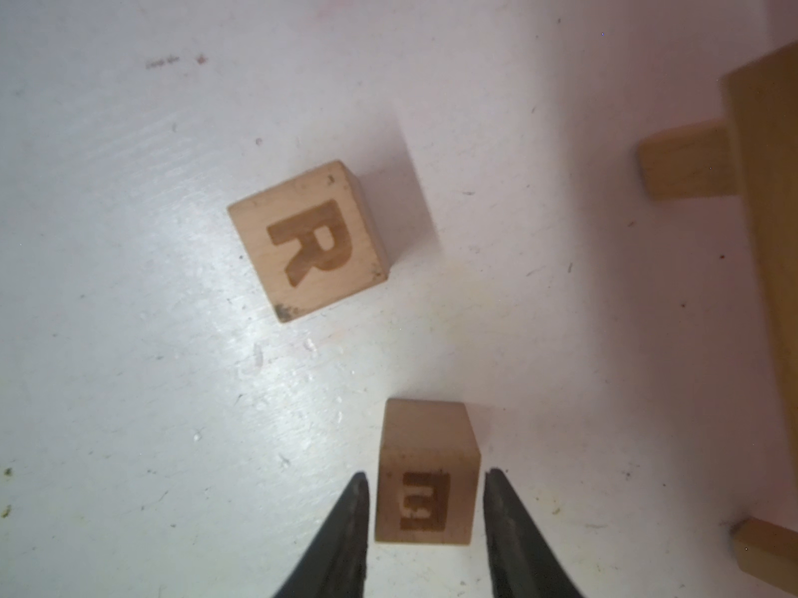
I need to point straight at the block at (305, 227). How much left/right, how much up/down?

Left: 1.2 inches, up: 2.6 inches.

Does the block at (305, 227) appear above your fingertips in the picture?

Yes.

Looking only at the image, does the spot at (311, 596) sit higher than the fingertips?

No.

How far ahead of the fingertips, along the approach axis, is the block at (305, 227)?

0.7 inches.

